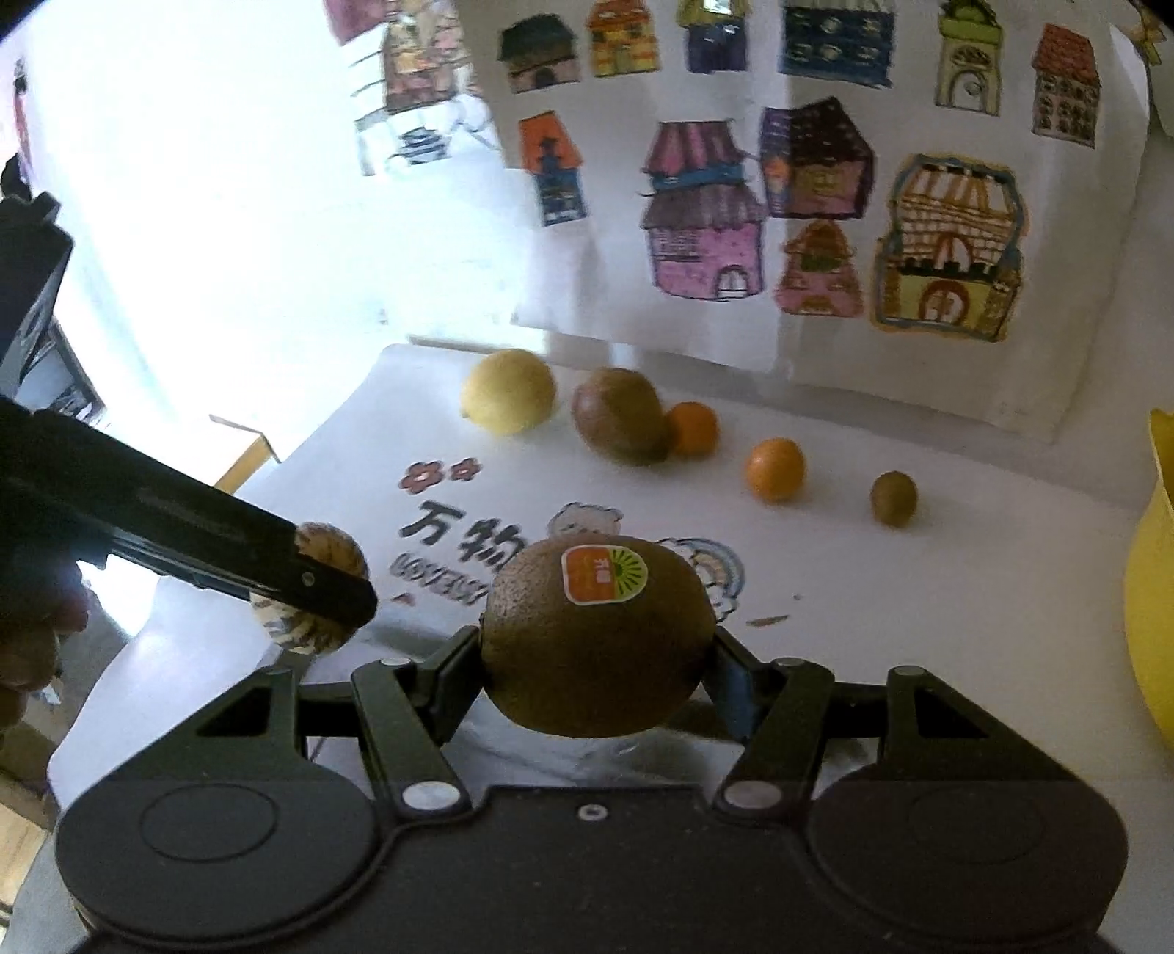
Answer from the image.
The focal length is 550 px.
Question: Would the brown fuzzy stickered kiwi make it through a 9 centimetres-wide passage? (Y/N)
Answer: Y

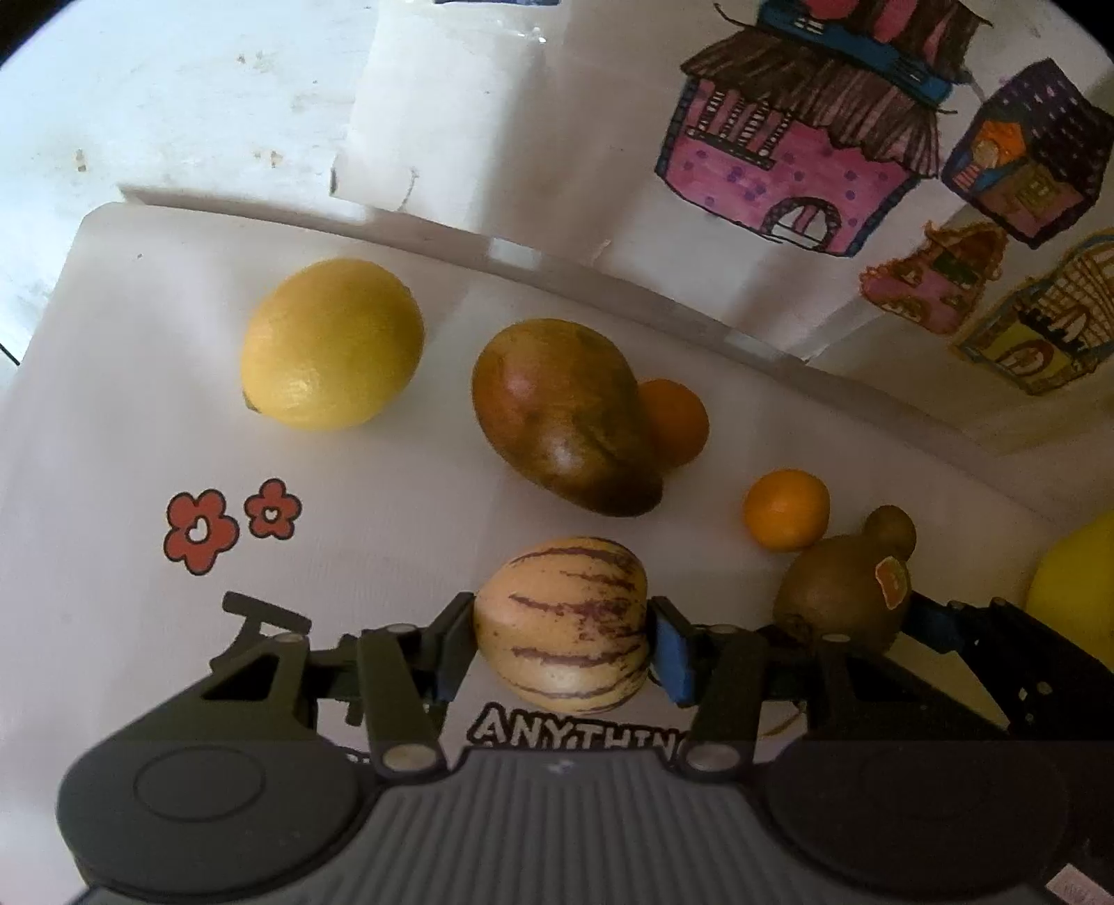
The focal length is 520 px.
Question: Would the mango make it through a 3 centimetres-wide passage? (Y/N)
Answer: N

